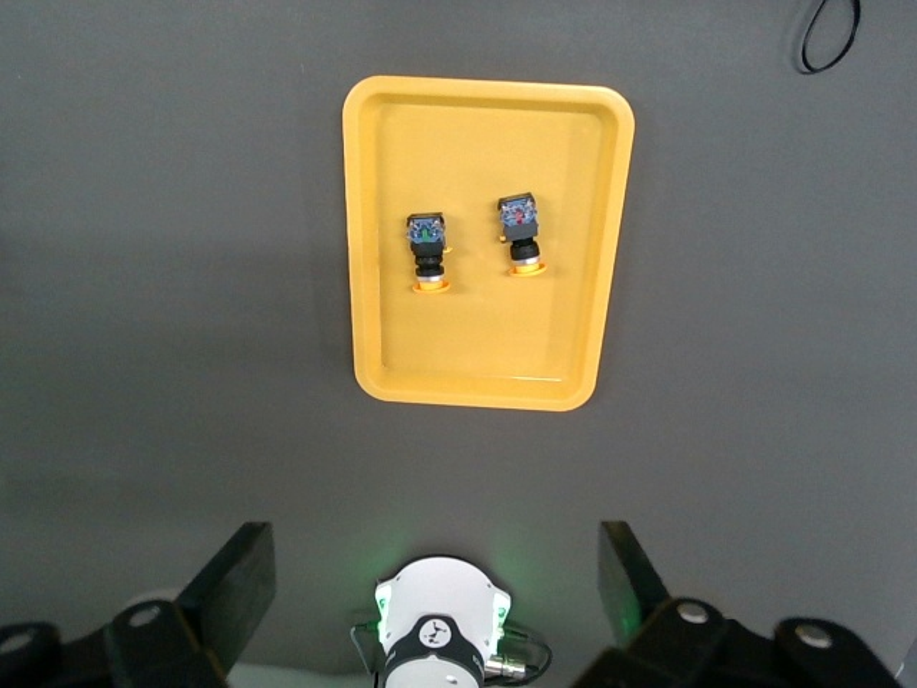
the yellow tray at [444, 146] depth:
53.9 centimetres
the yellow tray at [444, 146] physical width:
26.5 centimetres
